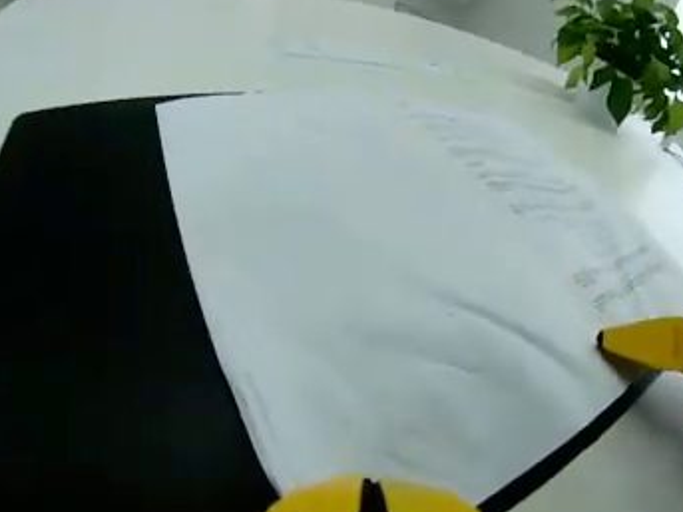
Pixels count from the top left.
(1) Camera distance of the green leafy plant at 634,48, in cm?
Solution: 63.7 cm or so.
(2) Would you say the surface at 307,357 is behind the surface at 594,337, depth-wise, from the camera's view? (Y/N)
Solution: N
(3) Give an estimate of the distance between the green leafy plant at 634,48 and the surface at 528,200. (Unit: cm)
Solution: The distance is about 70.4 cm.
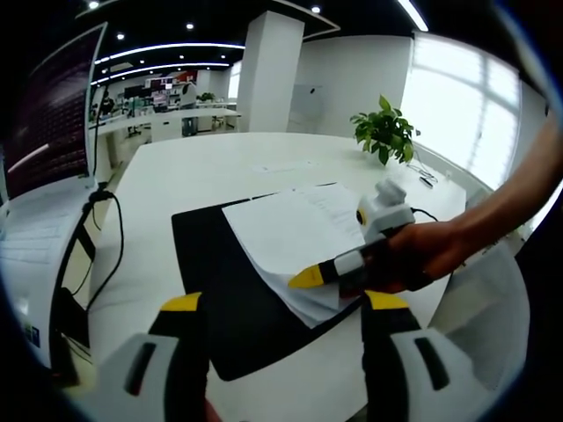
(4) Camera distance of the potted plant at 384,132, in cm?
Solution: 80.3 cm or so.
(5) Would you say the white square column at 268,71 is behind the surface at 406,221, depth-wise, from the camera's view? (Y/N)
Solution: Y
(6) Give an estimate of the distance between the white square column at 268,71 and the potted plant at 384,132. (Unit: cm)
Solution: The distance is about 237.5 cm.
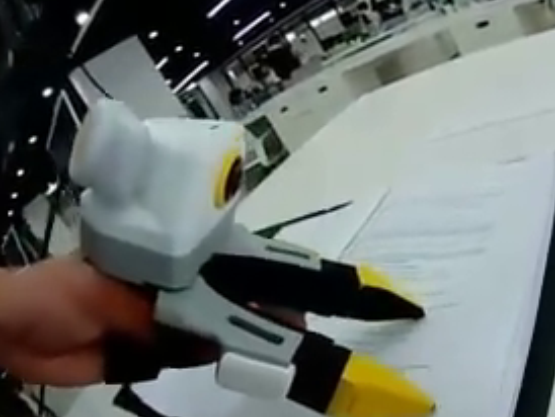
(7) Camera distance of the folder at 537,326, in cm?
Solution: 18.9 cm or so.
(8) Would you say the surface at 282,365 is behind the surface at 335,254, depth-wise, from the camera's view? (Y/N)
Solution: N
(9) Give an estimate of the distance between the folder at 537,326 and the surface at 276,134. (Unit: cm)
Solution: The distance is about 335.7 cm.
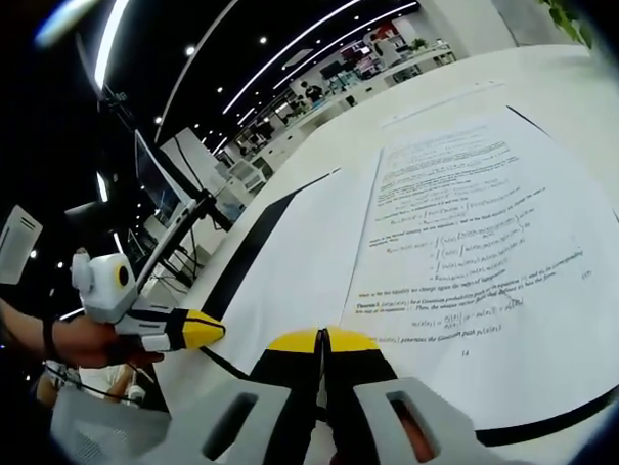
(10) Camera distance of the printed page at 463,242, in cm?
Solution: 10.1 cm or so.
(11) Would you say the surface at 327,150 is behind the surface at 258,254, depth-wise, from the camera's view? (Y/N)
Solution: Y
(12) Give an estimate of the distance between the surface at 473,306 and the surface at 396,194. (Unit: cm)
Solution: The distance is about 12.7 cm.
